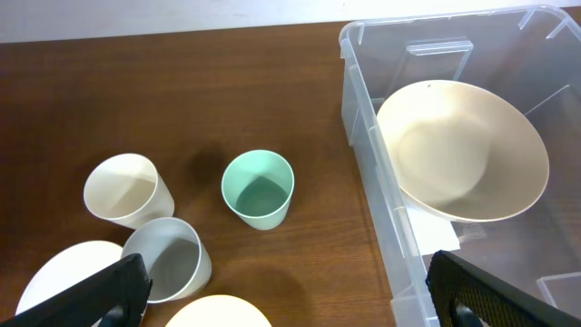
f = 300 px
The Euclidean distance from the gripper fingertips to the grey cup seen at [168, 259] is thirty centimetres.
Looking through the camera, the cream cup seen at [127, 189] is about thirty-six centimetres away.
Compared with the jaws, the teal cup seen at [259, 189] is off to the left.
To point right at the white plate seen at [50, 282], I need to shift twenty-six centimetres to the left and eighteen centimetres down.
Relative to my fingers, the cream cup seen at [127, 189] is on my left.
